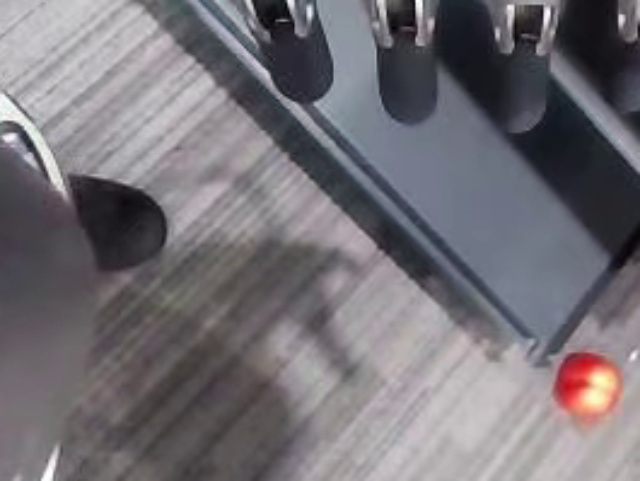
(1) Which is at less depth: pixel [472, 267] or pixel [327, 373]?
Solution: pixel [472, 267]
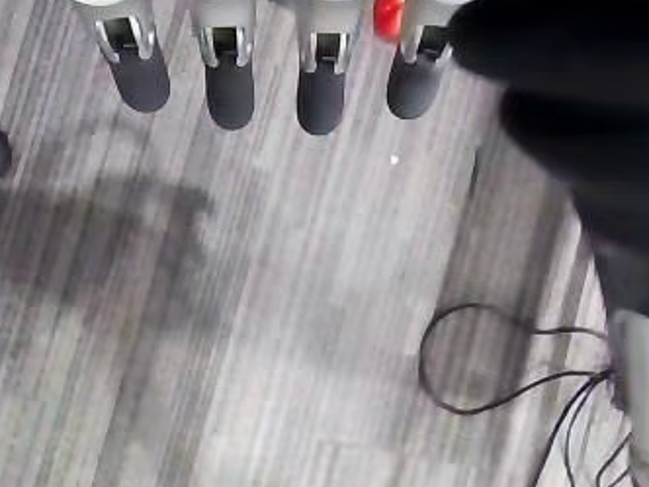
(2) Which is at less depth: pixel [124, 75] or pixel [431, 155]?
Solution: pixel [124, 75]
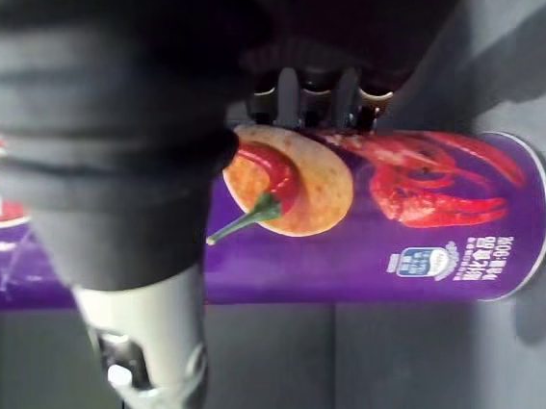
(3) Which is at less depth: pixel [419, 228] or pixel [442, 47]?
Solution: pixel [419, 228]
